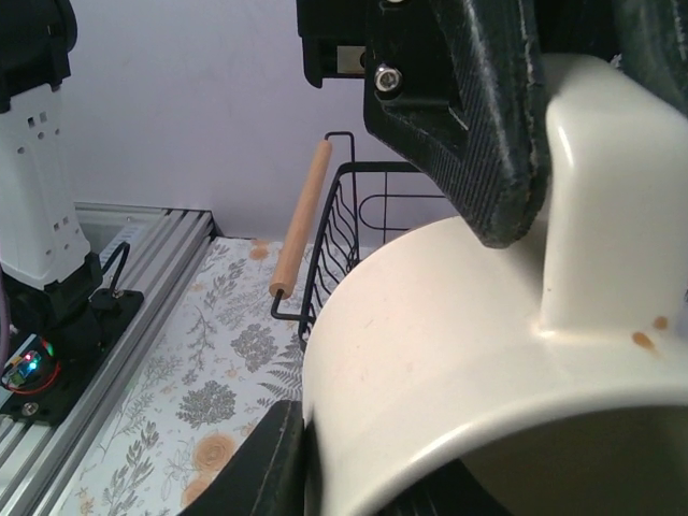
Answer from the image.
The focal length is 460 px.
The surface at (309, 429) is at a depth of 3.3 inches.
The straight-line distance between the surface at (180, 374) and the surface at (215, 252) is 9.1 inches.
The surface at (63, 185) sits 15.5 inches from the camera.
